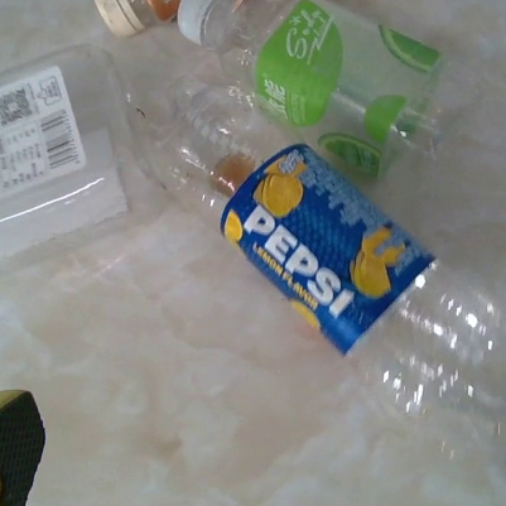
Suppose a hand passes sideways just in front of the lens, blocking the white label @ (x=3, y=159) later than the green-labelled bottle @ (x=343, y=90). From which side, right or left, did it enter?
right
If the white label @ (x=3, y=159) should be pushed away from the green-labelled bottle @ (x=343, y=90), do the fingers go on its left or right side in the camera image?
right
